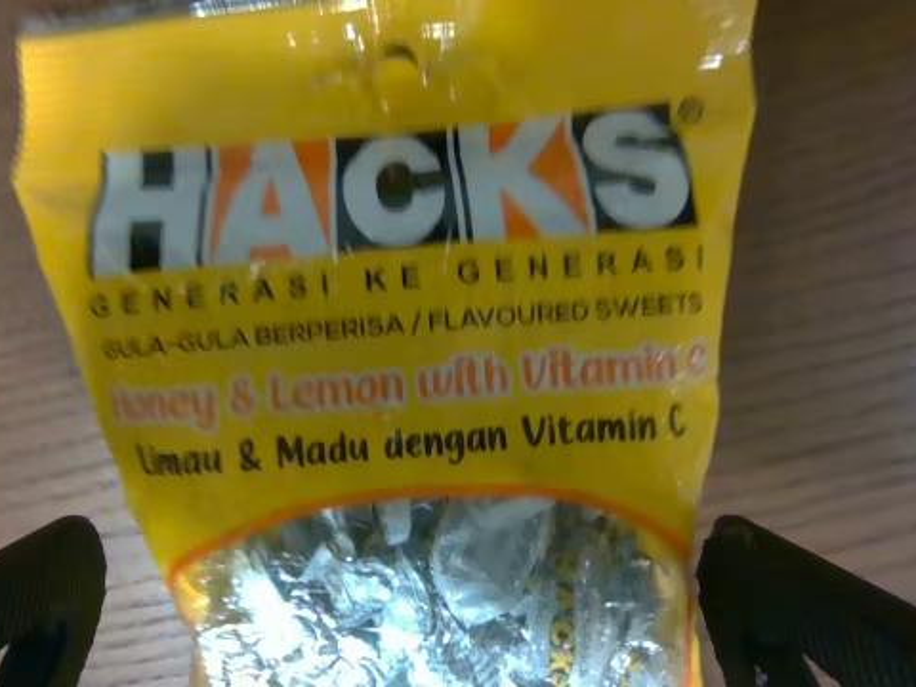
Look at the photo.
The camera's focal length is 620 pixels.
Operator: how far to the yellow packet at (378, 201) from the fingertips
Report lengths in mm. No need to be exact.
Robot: 55mm.
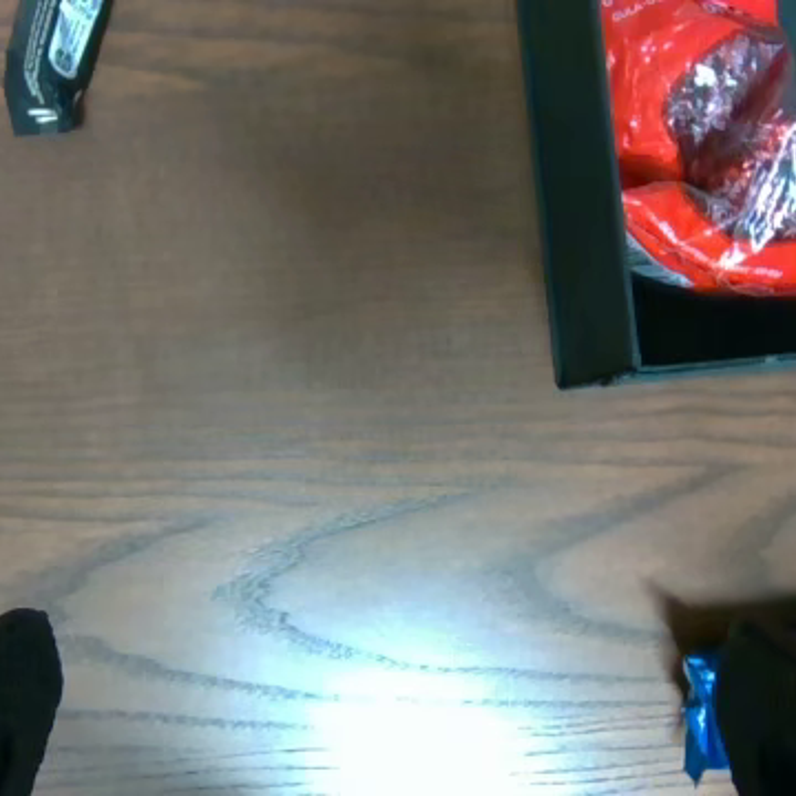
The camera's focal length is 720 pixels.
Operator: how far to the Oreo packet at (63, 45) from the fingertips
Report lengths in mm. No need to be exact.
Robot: 283mm.
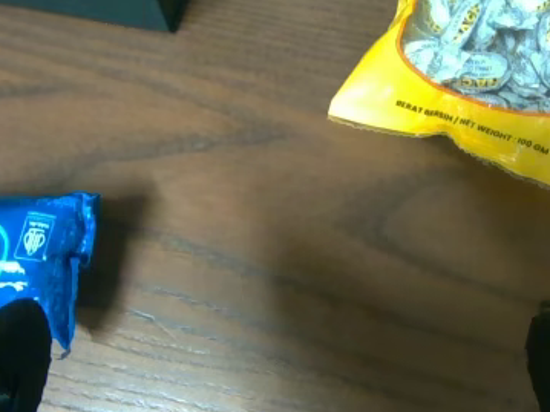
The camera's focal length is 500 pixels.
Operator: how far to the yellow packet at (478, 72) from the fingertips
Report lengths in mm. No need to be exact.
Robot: 148mm.
